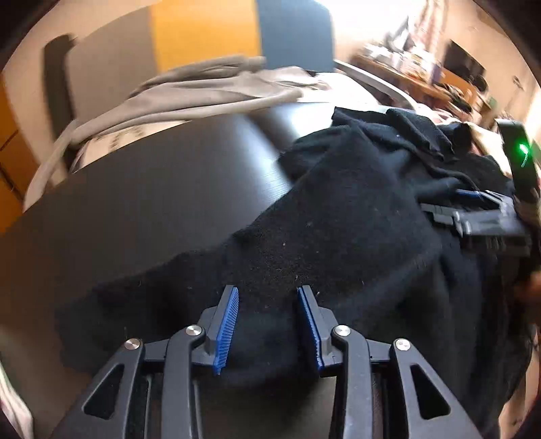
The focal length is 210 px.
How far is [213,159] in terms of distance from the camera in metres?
0.210

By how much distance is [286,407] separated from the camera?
0.096 m

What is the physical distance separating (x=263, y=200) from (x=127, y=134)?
1.691 feet

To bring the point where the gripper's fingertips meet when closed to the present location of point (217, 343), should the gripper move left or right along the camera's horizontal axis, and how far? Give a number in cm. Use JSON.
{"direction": "left", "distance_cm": 1.9}

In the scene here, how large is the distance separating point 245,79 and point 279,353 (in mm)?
745

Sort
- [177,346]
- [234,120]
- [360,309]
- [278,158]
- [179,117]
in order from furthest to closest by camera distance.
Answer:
1. [179,117]
2. [234,120]
3. [278,158]
4. [360,309]
5. [177,346]

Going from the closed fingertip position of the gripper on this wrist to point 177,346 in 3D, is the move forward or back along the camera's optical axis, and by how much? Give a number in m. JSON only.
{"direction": "back", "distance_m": 0.064}

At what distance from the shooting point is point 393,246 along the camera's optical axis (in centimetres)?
14.3

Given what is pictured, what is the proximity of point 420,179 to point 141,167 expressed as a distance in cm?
35.6

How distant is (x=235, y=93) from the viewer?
1.572ft

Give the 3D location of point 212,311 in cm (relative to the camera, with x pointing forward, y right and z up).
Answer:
(9.6, -2.7, -3.8)

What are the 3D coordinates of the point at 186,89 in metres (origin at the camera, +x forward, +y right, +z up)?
(0.469, -0.237, 0.428)

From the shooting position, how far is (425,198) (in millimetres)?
183

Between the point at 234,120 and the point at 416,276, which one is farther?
the point at 234,120

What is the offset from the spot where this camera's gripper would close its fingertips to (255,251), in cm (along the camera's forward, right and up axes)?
(1.7, -0.7, 2.2)

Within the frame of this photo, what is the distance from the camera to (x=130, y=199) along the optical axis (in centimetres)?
18.0

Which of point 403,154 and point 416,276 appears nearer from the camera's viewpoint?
point 416,276

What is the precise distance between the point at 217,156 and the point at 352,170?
14.2 cm

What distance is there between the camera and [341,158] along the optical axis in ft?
0.597

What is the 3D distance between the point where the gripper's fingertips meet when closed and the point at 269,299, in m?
0.008

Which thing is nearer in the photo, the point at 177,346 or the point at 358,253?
the point at 177,346

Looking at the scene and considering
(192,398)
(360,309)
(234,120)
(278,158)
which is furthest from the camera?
(234,120)

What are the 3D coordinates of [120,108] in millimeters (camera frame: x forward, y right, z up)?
(445, -468, 405)

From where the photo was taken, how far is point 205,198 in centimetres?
17.7

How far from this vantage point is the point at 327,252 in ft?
0.481

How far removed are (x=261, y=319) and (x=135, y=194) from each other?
0.578 ft
